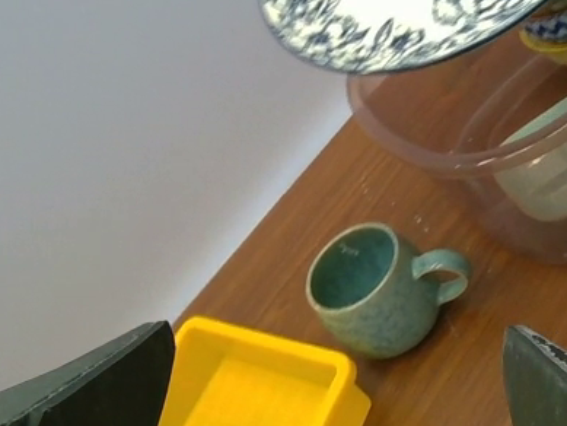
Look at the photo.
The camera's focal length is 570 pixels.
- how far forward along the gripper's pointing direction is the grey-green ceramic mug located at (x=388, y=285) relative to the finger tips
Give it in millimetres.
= 191
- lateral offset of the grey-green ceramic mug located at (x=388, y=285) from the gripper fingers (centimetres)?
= right: 2.7
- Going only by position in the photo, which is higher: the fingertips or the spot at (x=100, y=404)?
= the fingertips
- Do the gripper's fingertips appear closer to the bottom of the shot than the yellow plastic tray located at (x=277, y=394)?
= no
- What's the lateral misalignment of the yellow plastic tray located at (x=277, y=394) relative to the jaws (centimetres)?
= left: 7.6
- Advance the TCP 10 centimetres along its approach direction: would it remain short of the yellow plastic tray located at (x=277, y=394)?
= yes
